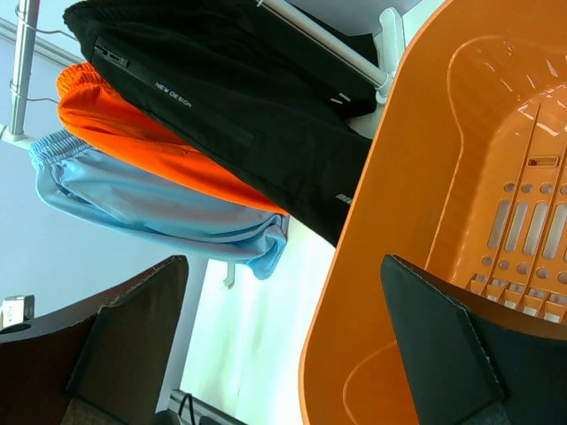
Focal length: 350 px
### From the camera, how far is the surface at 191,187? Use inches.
17.4 in

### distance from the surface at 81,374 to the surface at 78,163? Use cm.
54.0 cm

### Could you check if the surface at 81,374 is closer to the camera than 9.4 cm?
Yep

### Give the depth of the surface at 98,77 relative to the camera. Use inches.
16.4 in

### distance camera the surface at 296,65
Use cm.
48.3 cm

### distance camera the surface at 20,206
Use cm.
75.2 cm

